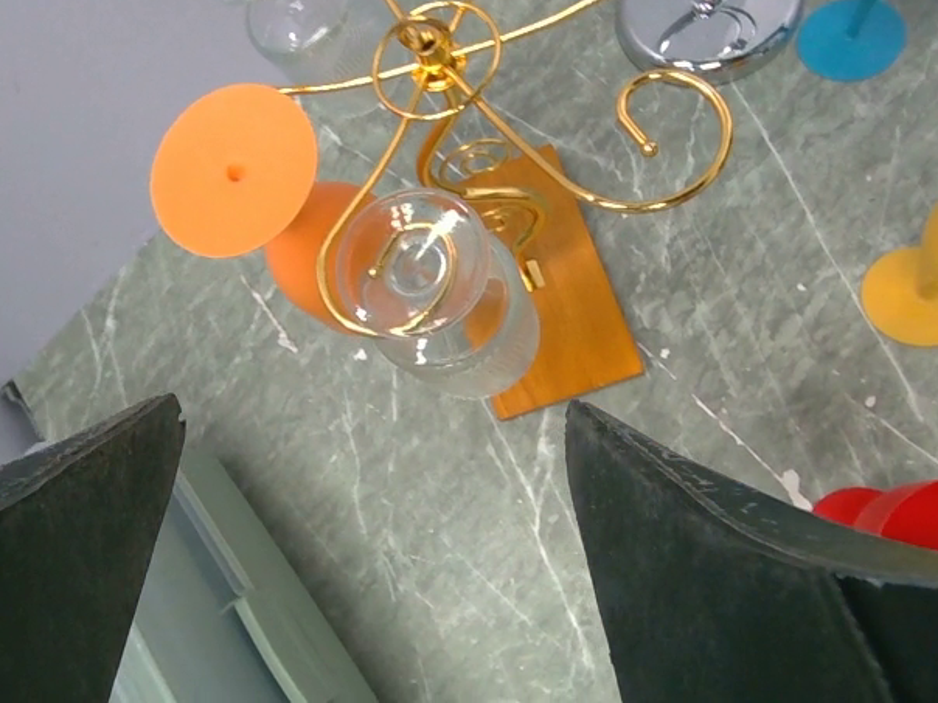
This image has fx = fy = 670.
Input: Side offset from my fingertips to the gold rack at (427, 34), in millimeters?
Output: Right by 17 millimeters.
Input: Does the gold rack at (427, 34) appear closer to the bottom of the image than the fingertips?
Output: No.
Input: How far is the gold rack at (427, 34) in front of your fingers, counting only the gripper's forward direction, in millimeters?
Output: 186 millimeters.
